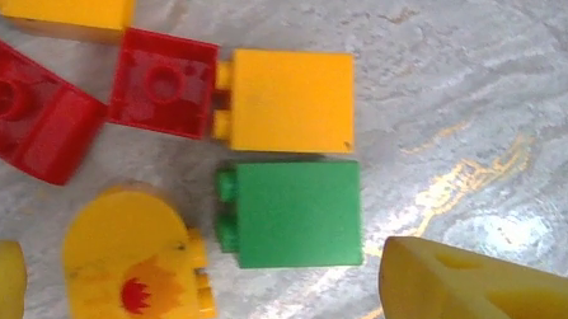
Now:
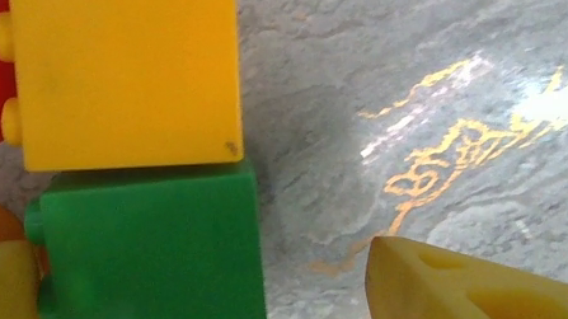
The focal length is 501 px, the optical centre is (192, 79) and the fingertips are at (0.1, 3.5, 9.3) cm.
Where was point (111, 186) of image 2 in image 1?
[278, 162]
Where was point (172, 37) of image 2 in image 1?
[319, 82]
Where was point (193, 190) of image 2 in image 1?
[325, 167]
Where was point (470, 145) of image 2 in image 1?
[469, 176]
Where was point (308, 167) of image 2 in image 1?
[369, 181]
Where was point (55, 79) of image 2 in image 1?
[255, 99]
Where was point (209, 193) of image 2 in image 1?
[334, 170]
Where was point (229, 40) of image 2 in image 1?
[348, 87]
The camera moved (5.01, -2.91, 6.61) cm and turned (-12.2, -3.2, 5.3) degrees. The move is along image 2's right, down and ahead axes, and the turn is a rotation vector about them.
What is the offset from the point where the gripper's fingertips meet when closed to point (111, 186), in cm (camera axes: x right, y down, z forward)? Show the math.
In image 1: (278, 162)
Lens distortion: small
Without the rotation = (278, 162) rotated by (12.2, 3.2, -5.3) degrees = (308, 45)
Parallax in x = 308 - 111 = 197 px
Pixels from centre = 308 - 192 = 116 px
Depth = (focal length × move right - pixels from centre × move ahead) / parallax = (501 × 5.01 - 116 × 6.61) / 197 = (2510.01 - 766.76) / 197 = 1743.25 / 197 = 8.8 cm
Right of the camera = (x - centre x) × depth / focal length = (111 - 192) × 8.8 / 501 = -1.4 cm
Down from the camera = (y - centre y) × depth / focal length = (186 - 79) × 8.8 / 501 = 1.9 cm
Offset = (right, down, depth) - fingertips = (-1.4, 1.9, 8.8) - (0.1, 3.5, 9.3) = (-1.5, -1.6, -0.5) cm
Between the fingers? maybe
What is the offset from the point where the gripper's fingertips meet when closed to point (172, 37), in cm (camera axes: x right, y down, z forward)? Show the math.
In image 1: (319, 82)
Lens distortion: small
Without the rotation = (319, 82) rotated by (12.2, 3.2, -5.3) degrees = (347, -41)
Parallax in x = 347 - 172 = 175 px
Pixels from centre = 347 - 192 = 155 px
Depth = (focal length × move right - pixels from centre × move ahead) / parallax = (501 × 5.01 - 155 × 6.61) / 175 = (2510.01 - 1024.55) / 175 = 1485.46 / 175 = 8.5 cm
Right of the camera = (x - centre x) × depth / focal length = (172 - 192) × 8.5 / 501 = -0.3 cm
Down from the camera = (y - centre y) × depth / focal length = (37 - 79) × 8.5 / 501 = -0.7 cm
Offset = (right, down, depth) - fingertips = (-0.3, -0.7, 8.5) - (0.1, 3.5, 9.3) = (-0.4, -4.2, -0.8) cm
Between the fingers? no
